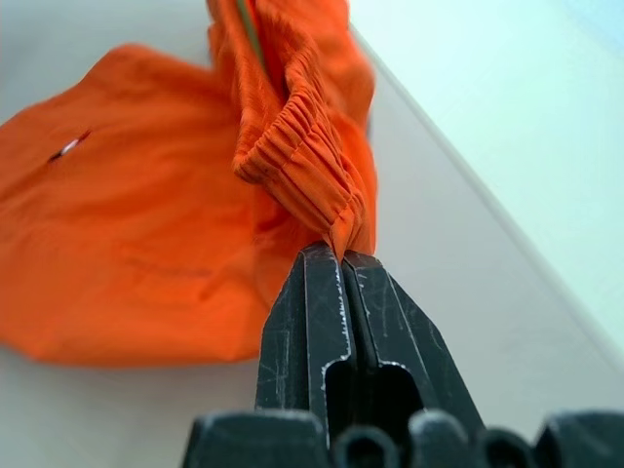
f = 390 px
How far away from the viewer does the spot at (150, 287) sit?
0.191 m

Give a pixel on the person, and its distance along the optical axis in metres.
I don't see the person anywhere in the frame.

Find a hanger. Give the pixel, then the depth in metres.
I can't answer that: there isn't a hanger in the photo.

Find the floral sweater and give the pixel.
No floral sweater in view, so I can't say.

